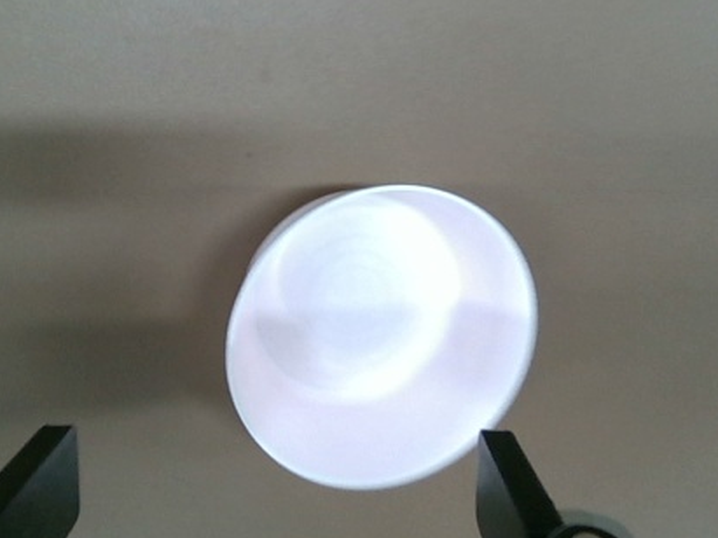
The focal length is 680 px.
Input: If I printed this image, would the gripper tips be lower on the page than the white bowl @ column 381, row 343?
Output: Yes.
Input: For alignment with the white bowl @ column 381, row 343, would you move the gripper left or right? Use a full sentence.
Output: From the hand's current position, the white bowl @ column 381, row 343 is to the right.
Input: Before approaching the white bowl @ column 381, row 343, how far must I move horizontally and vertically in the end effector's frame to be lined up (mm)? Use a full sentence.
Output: The sideways and vertical offset from the gripper's axis to the white bowl @ column 381, row 343 is 36 millimeters to the right and 21 millimeters down.
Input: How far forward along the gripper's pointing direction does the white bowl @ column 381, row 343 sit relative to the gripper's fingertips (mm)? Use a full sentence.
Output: In the gripper's forward direction, the gap from the tips to the white bowl @ column 381, row 343 measures 139 millimeters.
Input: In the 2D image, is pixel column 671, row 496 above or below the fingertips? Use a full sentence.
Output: In the 2D image, pixel column 671, row 496 is below the fingertips.
